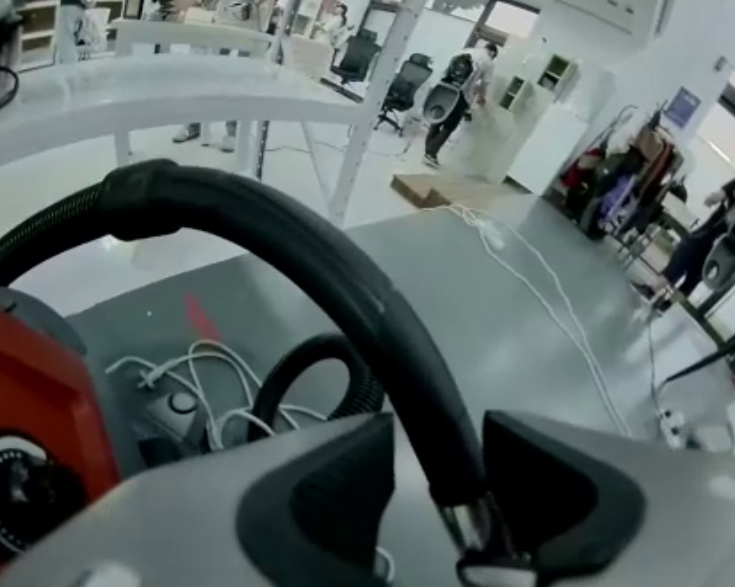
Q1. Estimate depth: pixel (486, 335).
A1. Approximately 71.3 cm.

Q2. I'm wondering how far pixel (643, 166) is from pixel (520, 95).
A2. Approximately 163.8 cm.

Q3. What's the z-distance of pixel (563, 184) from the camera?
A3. Approximately 249.6 cm.

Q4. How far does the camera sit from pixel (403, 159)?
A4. Approximately 262.7 cm.

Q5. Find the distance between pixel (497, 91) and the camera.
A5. Approximately 249.7 cm.

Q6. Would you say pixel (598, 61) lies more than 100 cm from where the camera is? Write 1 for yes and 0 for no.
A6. 1

